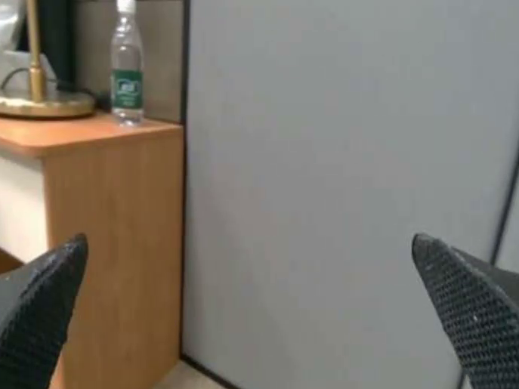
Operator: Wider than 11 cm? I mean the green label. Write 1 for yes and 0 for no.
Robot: 0
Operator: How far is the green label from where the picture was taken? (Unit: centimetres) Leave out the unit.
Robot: 68.8
